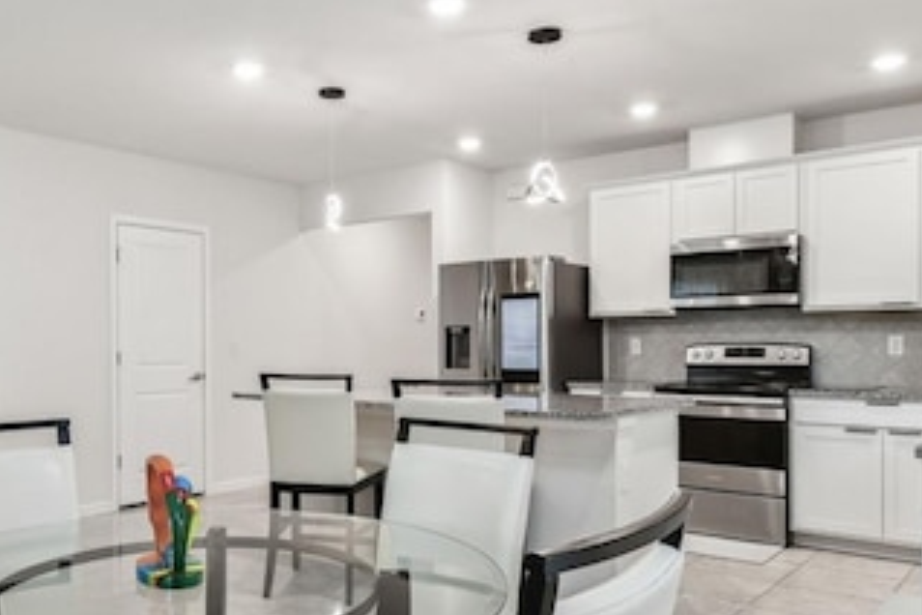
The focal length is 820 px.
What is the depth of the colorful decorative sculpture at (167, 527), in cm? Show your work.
Edge pixels: (166, 455), (160, 584)
Physical span ~ 28.8 cm
Span in the image = sqrt((166 - 160)**2 + (584 - 455)**2) = 129 px
Distance from the camera = focal length * physical span / span in the image = 820 * 28.8 / 129 = 183.1 cm
